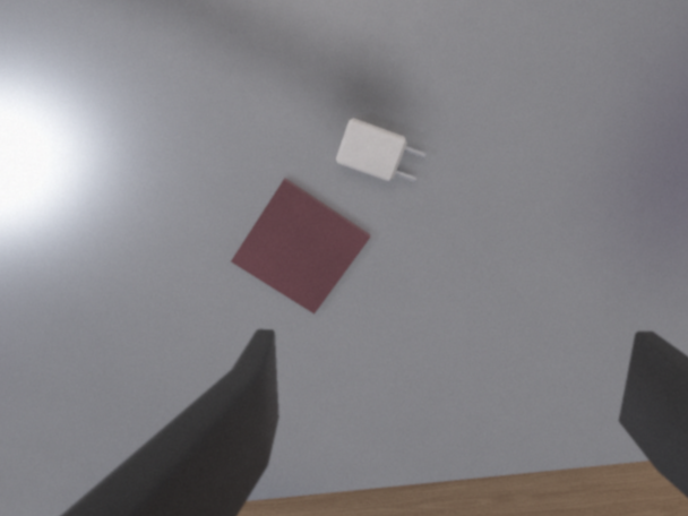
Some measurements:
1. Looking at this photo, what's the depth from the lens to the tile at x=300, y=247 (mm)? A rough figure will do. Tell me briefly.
Its depth is about 431 millimeters.
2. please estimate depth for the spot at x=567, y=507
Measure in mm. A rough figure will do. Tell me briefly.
Its depth is about 1275 millimeters.
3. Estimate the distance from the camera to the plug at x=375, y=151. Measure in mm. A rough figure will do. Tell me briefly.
395 millimeters from the camera.
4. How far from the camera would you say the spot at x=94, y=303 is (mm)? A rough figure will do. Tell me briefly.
Maybe 464 millimeters.
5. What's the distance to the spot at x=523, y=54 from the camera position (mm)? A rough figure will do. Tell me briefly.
The camera is 386 millimeters from the spot at x=523, y=54.
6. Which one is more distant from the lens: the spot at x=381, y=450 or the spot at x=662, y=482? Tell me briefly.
That would be the spot at x=662, y=482.
